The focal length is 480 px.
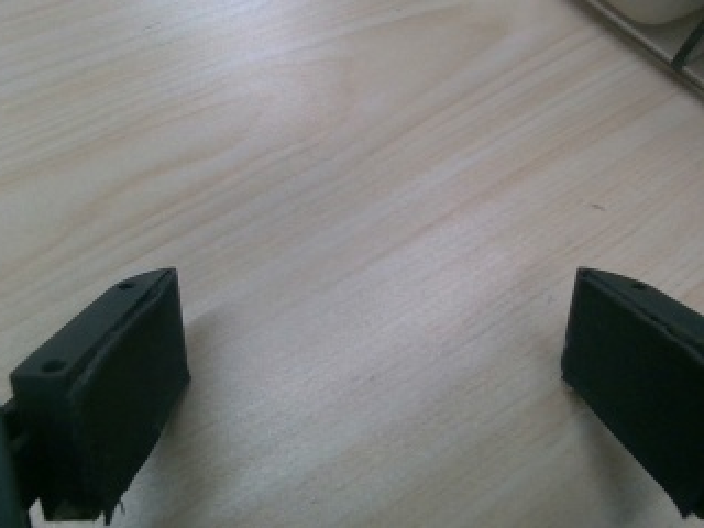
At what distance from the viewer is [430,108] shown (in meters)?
0.140

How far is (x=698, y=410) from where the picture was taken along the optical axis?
0.210ft

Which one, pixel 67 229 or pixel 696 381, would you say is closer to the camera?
pixel 696 381

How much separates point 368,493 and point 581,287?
0.179ft

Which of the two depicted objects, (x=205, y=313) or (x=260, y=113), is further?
(x=260, y=113)

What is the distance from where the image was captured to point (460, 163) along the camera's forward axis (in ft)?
0.430

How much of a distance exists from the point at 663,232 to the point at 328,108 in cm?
9.4

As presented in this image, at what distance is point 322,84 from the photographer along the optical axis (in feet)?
0.470

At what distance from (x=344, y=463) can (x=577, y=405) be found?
50 millimetres

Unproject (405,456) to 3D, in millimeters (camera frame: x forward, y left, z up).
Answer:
(94, -10, -38)

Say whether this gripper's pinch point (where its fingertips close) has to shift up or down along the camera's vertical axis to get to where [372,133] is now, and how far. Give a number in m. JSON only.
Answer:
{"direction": "up", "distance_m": 0.044}

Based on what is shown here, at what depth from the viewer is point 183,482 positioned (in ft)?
0.294

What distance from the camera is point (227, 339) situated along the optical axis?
104mm

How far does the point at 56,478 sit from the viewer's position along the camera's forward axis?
0.059m

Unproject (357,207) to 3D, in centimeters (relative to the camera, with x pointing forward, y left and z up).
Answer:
(12.2, -0.1, 1.4)

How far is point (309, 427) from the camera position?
0.096m

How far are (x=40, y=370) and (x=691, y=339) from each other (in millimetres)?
85

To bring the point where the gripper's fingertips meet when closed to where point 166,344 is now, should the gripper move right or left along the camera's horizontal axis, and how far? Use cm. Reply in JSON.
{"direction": "left", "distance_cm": 3.5}

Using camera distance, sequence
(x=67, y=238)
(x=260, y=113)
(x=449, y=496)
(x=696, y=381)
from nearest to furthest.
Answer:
(x=696, y=381)
(x=449, y=496)
(x=67, y=238)
(x=260, y=113)

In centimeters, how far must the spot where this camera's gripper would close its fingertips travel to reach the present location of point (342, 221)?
2.0

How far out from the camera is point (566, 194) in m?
0.127

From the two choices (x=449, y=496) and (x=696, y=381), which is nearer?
(x=696, y=381)

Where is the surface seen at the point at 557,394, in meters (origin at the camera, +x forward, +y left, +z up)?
(0.102, -0.043, -0.027)

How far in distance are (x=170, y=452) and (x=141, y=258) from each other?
1.80 inches

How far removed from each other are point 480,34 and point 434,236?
81 millimetres

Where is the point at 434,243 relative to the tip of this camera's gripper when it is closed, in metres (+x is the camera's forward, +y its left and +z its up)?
(0.005, -0.016, 0.013)

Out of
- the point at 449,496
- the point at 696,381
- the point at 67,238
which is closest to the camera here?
the point at 696,381
